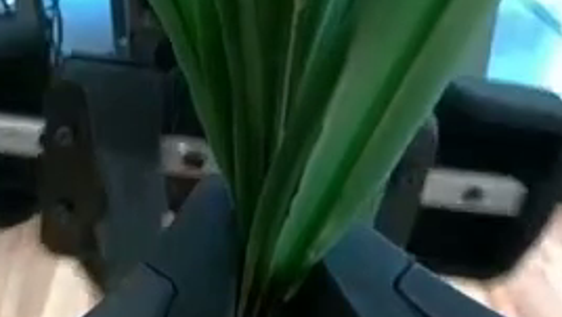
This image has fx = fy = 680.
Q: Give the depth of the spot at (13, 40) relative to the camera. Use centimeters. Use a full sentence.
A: Along the camera's viewing axis, the spot at (13, 40) is 17.0 cm out.
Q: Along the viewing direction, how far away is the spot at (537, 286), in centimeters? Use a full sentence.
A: The estimated depth of the spot at (537, 286) from the camera is 48.3 cm.
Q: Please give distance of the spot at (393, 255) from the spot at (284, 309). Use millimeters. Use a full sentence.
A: A string stretched from the spot at (393, 255) to the spot at (284, 309) would measure 18 mm.
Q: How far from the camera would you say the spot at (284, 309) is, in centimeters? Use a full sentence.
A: Looking through the camera, the spot at (284, 309) is about 9.0 cm away.
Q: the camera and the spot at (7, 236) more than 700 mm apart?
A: No.
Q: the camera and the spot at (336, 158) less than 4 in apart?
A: Yes.
